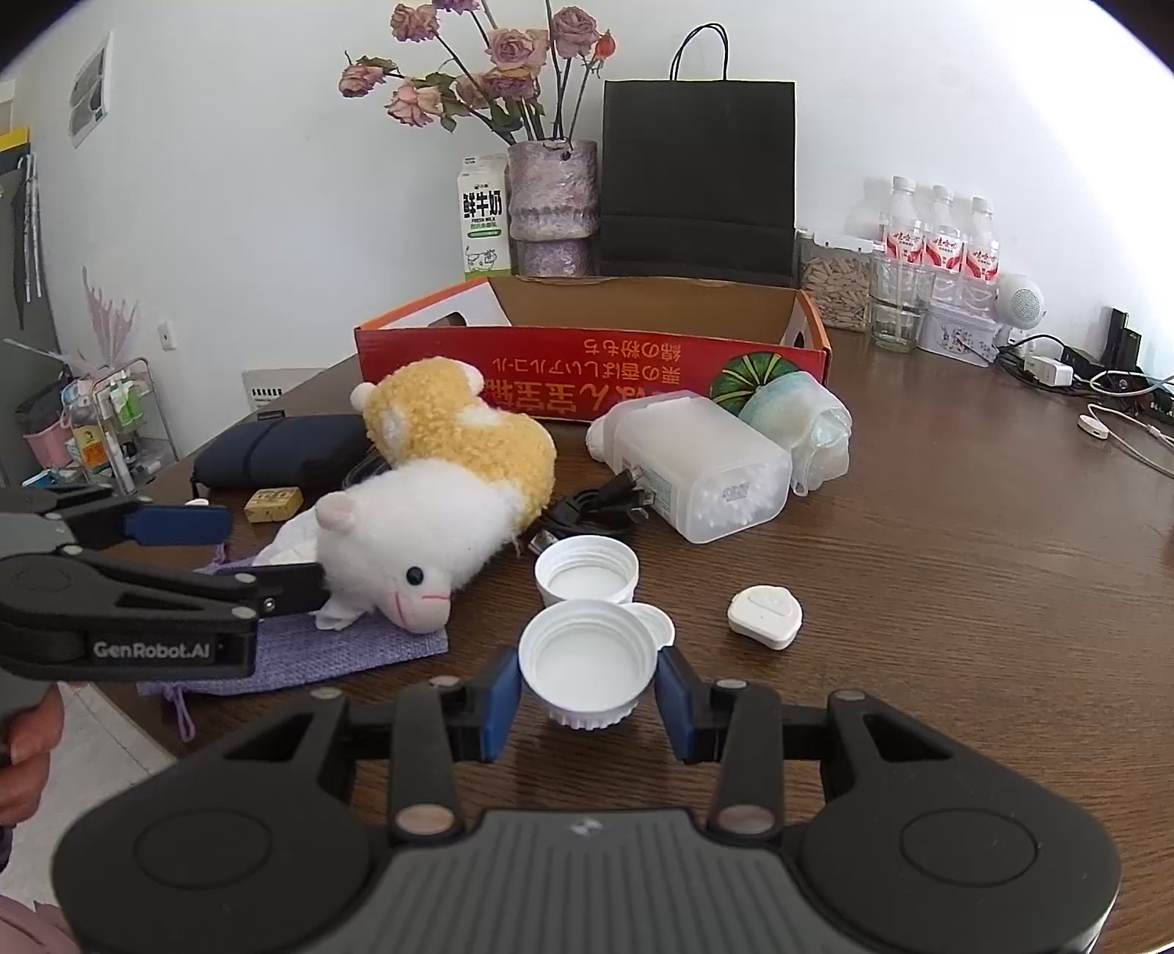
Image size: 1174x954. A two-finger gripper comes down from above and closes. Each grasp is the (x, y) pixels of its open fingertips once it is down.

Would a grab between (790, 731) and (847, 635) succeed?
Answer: No

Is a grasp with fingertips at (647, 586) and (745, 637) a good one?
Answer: No

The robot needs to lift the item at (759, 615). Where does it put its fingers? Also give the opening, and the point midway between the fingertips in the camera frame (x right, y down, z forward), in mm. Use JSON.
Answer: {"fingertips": [[703, 609], [823, 638]], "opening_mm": 50, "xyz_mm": [70, 38, 208]}

